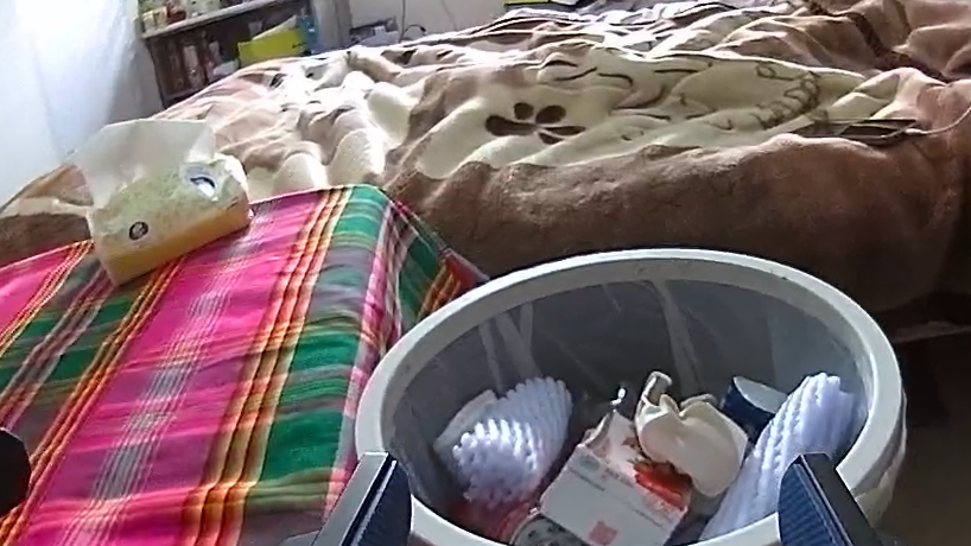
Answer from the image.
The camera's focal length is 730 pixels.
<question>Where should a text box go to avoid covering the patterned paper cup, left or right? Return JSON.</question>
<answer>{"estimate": "left"}</answer>
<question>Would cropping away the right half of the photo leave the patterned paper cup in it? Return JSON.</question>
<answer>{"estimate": "no"}</answer>
